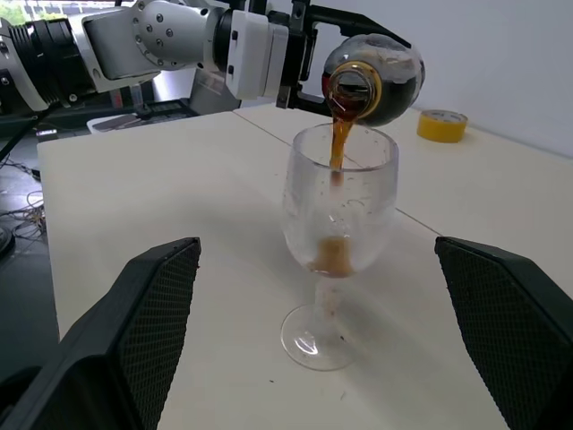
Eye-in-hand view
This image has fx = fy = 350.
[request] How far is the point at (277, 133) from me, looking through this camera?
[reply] Seen from the camera, the point at (277, 133) lies at a depth of 68.6 cm.
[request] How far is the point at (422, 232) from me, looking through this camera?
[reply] Seen from the camera, the point at (422, 232) lies at a depth of 41.8 cm.
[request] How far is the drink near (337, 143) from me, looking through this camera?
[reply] Seen from the camera, the drink near (337, 143) lies at a depth of 20.6 cm.
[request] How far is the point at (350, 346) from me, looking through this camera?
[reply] Seen from the camera, the point at (350, 346) lies at a depth of 28.5 cm.
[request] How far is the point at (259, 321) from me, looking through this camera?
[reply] Seen from the camera, the point at (259, 321) lies at a depth of 30.3 cm.
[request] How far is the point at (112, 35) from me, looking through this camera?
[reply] Seen from the camera, the point at (112, 35) lies at a depth of 26.4 cm.
